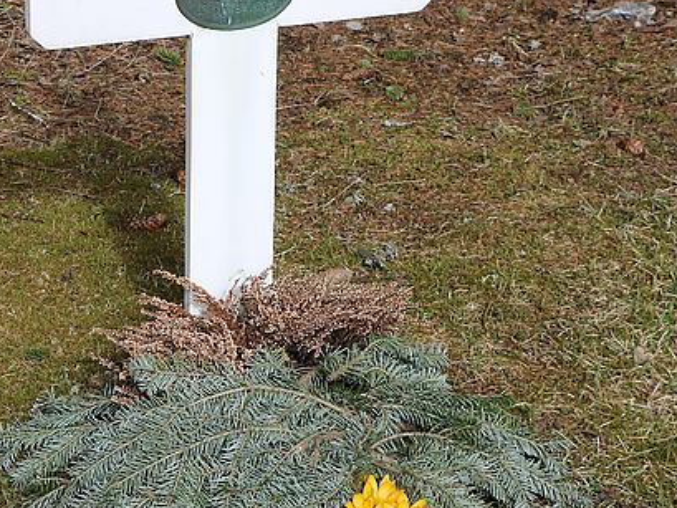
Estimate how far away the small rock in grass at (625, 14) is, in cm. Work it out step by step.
Opposite edges: (586, 13), (656, 15)
True size ≈ 27.8 cm
Size in the image = √((656 − 586)² + (15 − 13)²) = 70 px
Focal length ≈ 1710 px
Depth = focal length × true size ÷ size in the image = 1710 × 27.8 ÷ 70 = 679.1 cm
